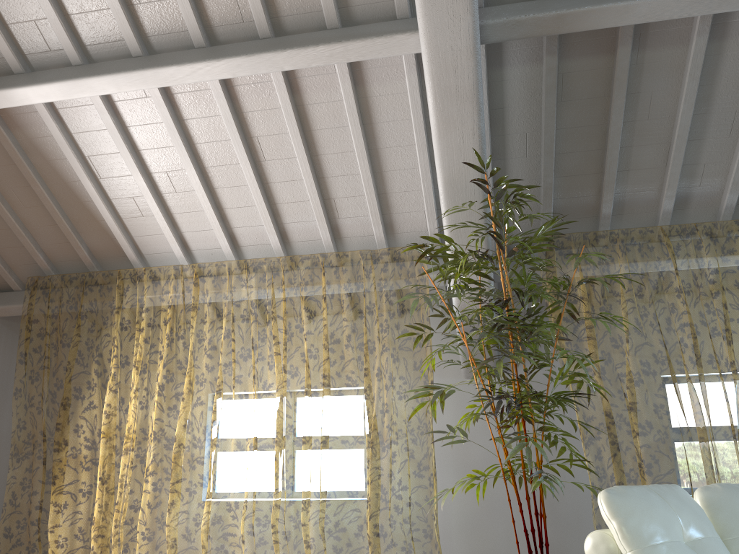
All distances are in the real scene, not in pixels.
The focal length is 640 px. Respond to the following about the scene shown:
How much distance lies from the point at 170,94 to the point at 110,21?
57 cm

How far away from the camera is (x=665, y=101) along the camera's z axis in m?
4.13

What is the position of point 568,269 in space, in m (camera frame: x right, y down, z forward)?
(3.34, -0.13, 10.75)

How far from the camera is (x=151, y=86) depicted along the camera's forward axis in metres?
4.01

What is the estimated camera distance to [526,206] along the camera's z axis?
483cm

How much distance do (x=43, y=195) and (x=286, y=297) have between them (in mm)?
8687

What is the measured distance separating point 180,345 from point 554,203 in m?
11.1

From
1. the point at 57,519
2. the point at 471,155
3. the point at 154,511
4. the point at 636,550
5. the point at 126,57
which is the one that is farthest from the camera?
the point at 57,519

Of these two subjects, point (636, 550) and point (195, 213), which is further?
point (195, 213)

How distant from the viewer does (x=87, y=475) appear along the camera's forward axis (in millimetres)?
13889

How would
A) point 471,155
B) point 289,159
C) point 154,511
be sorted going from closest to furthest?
point 471,155, point 289,159, point 154,511

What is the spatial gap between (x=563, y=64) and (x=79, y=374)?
13.8 meters

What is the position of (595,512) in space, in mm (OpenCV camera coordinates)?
(3279, 3415, 9276)

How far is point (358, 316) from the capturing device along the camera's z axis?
1287cm

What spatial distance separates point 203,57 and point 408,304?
8.91 meters

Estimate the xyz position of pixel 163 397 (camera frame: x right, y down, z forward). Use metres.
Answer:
(-4.48, 2.61, 13.92)

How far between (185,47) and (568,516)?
443cm

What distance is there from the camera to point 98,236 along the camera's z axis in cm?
537

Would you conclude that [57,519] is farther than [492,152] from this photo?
Yes

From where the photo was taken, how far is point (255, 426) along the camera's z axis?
18765 mm

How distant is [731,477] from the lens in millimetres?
8784

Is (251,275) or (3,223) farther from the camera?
(251,275)

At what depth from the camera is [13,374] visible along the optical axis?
6057 millimetres
